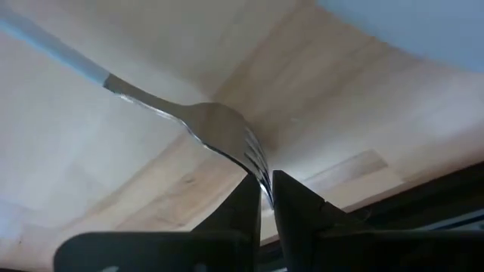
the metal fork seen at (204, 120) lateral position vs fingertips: Left: 2.4cm.
